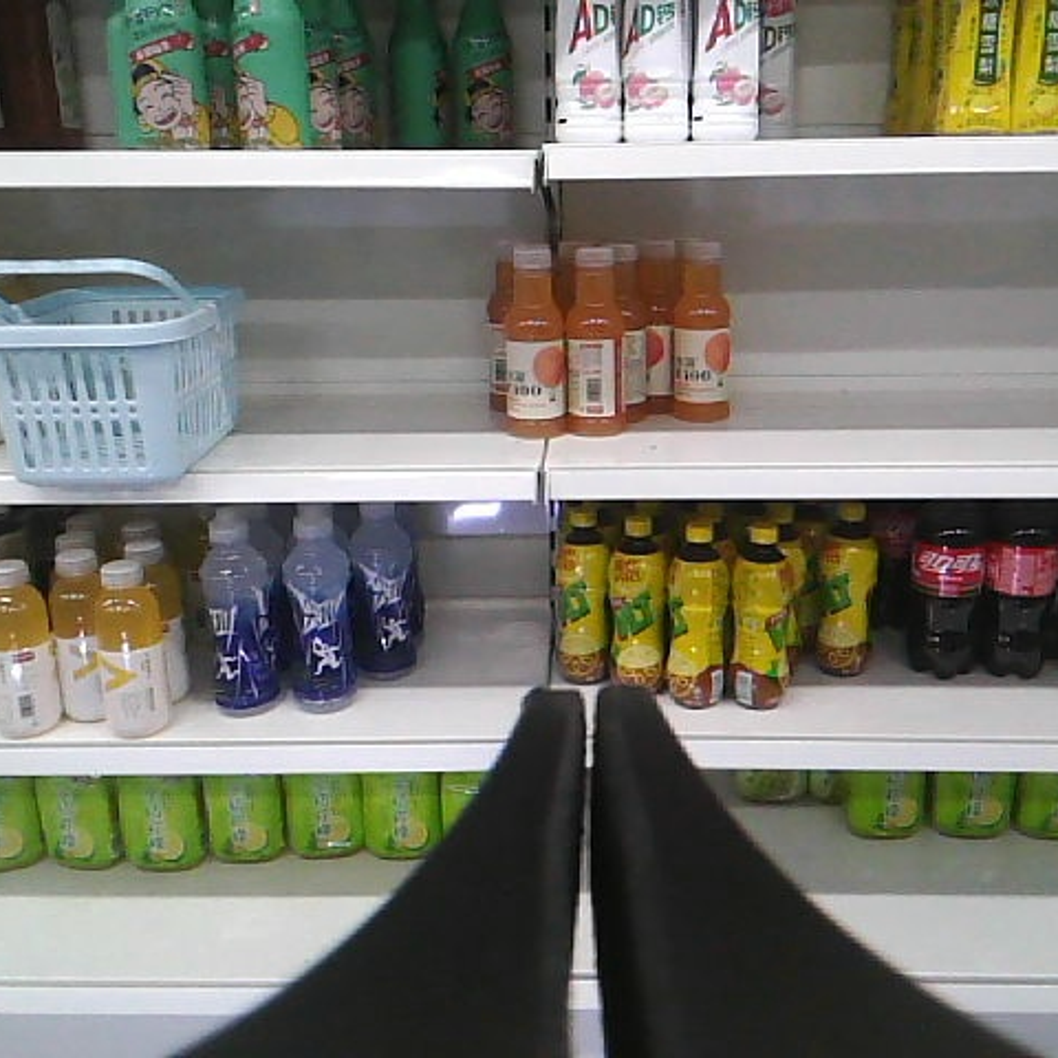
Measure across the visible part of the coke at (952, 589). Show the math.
Real size ≈ 7.1 cm
Endpoints: (914, 587), (980, 591)
Size in the image = √((980 - 914)² + (591 - 587)²) = 66 px
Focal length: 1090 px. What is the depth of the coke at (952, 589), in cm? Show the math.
Distance = focal length · real size / size in the image = 1090 · 7.1 / 66 = 117.3 cm
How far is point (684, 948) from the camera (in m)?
0.070
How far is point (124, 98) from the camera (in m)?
1.012
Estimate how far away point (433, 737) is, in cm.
114.8
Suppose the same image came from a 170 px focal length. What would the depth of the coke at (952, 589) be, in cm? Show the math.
Distance = focal length · real size / size in the image = 170 · 7.1 / 66 = 18.3 cm
